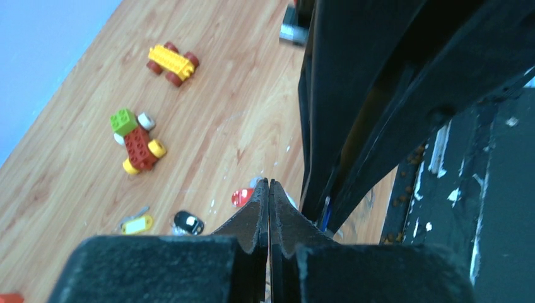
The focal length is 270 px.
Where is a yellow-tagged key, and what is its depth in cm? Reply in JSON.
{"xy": [140, 224], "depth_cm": 38.0}
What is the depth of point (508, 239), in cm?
25.5
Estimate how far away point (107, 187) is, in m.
0.434
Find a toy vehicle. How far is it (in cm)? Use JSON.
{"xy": [146, 149], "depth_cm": 40.4}
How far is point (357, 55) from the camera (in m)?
0.068
